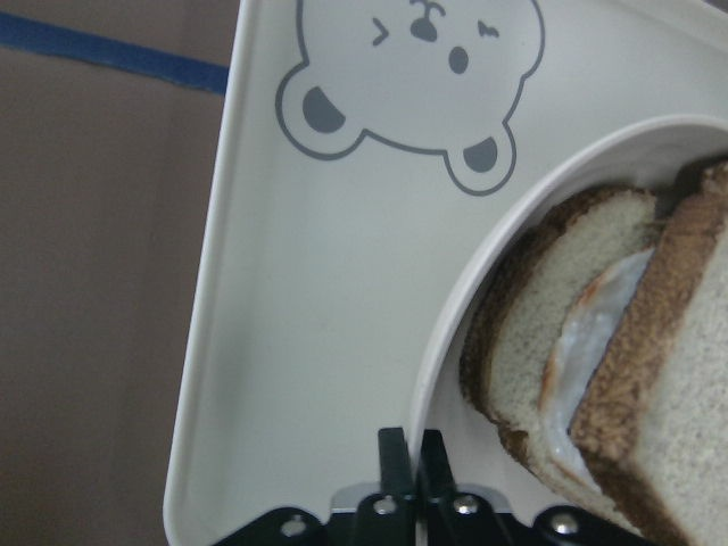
Q1. What depth would a depth sensor at the camera report for the surface at (360,366)?
A: 21 cm
B: 38 cm
A1. A

Q2. Tell me the distance from the camera to the surface at (106,490).
A: 32 cm
B: 18 cm
A2. B

Q3. So which is further, the surface at (650,348) or the surface at (294,215)?
A: the surface at (650,348)
B: the surface at (294,215)
A3. B

Q4. Check the photo: how much farther is the surface at (505,337) than the surface at (428,524)?
A: 11 cm
B: 43 cm
C: 22 cm
D: 6 cm
A4. D

Q5. Straight-line distance, the surface at (294,215) to the surface at (106,490)?
A: 34 cm
B: 20 cm
C: 7 cm
D: 12 cm
A5. D

